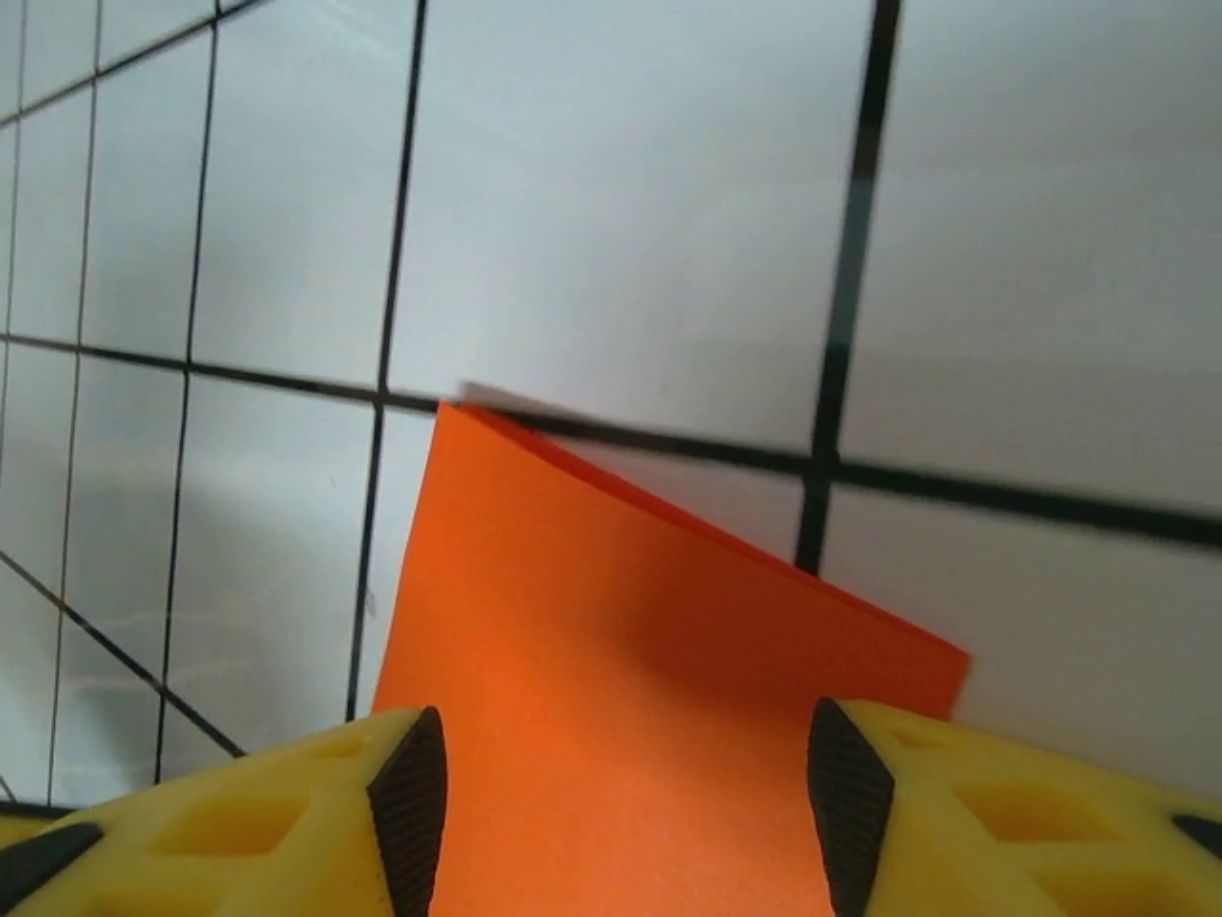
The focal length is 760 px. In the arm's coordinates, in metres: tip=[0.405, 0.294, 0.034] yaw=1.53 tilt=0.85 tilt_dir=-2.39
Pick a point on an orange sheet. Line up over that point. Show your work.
Orange sheet: pixel (625, 667)
Going straight down, the gripper lands at: (703, 717)
Error right in the picture ≈ -0.014 m
Error up in the picture ≈ 0.006 m
Picture right, in the arm's axes = (cos(yaw), sin(yaw)) = (cos(1.53), sin(1.53)) = (0.041, 0.999)
Picture up, in the arm's axes = (-sin(yaw), cos(yaw)) = (-0.999, 0.041)
Move = error right · picture right + error up · picture up = -0.014 · (0.041, 0.999) + 0.006 · (-0.999, 0.041) = (-0.007, -0.014) m
Goal = tip + move = (0.405, 0.294) + (-0.007, -0.014) = (0.398, 0.280) m
Length of the move = √((-0.007)² + (-0.014)²) = 0.016 m
Already lined up (within 0.02 m)? 0.016 < 0.02, so yes
